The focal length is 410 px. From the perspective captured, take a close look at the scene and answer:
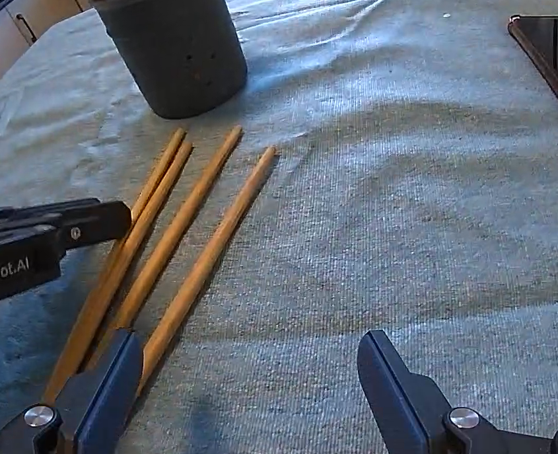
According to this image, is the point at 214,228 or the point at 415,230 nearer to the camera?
the point at 415,230

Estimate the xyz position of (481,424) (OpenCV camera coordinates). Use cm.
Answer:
(4.4, 4.2, 7.2)

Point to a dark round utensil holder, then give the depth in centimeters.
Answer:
(177, 51), 21.5 centimeters

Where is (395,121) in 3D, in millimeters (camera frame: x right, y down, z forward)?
(63, -56, 205)

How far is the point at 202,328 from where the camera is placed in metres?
0.161

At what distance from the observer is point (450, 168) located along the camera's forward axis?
180mm

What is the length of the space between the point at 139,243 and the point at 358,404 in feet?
0.423

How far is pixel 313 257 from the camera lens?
16.9cm

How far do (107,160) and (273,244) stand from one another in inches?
5.50

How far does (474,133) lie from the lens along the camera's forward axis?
189 millimetres

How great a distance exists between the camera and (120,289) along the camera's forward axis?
7.14 inches

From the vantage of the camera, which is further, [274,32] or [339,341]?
[274,32]

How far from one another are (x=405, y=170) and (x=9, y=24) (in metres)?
1.432

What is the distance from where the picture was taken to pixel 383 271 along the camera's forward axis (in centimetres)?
15.7

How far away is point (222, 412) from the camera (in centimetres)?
13.7

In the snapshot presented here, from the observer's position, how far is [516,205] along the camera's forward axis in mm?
159

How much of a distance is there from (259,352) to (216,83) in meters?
0.169

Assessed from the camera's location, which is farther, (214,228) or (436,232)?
(214,228)
